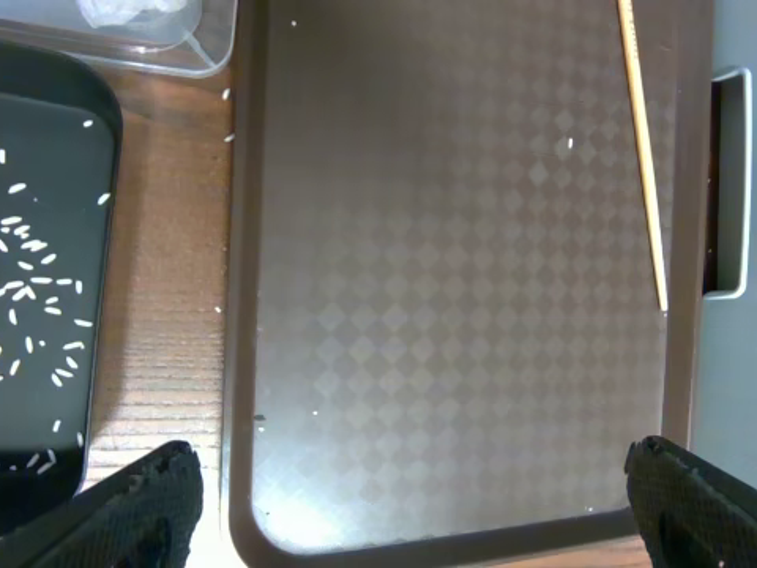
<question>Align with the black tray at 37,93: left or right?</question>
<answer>left</answer>
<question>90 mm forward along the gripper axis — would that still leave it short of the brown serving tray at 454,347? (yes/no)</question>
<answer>yes</answer>
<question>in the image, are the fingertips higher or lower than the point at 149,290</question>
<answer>lower</answer>
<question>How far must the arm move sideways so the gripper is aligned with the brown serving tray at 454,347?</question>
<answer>26 mm to the right</answer>
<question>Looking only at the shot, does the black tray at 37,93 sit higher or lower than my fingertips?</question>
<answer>higher</answer>
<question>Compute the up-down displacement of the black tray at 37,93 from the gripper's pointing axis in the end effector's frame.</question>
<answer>50 mm up</answer>
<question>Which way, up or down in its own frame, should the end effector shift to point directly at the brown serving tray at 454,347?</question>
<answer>down</answer>
